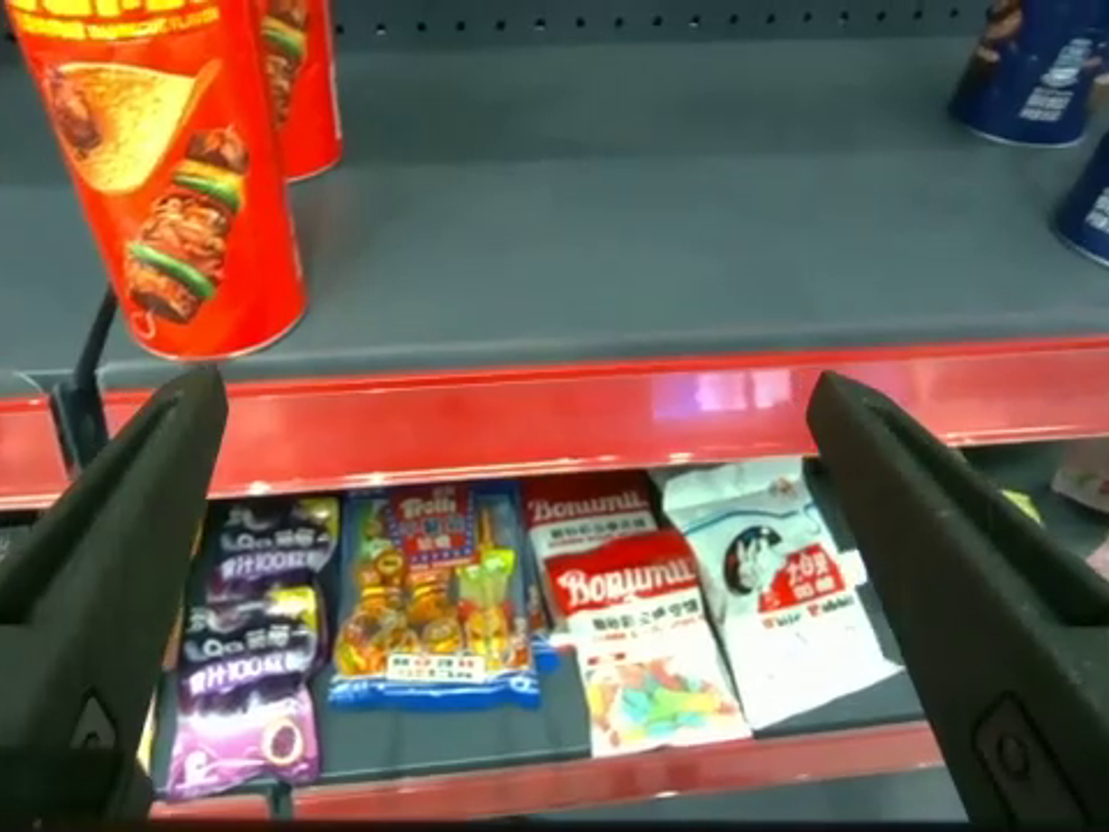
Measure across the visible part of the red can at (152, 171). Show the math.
Actual size ~ 6.0 cm
Opposite edges: (76, 186), (278, 148)
Size in pixels = sqrt((278 - 76)**2 + (186 - 148)**2) = 206 px
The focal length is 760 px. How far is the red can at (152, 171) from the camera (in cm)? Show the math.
Depth = focal length * actual size / size in pixels = 760 * 6.0 / 206 = 22.1 cm
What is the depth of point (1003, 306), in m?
0.29
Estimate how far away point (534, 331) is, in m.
0.27
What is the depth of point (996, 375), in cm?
28.1
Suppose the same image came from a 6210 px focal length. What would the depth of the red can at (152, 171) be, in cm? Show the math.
Depth = focal length * actual size / size in pixels = 6210 * 6.0 / 206 = 180.9 cm
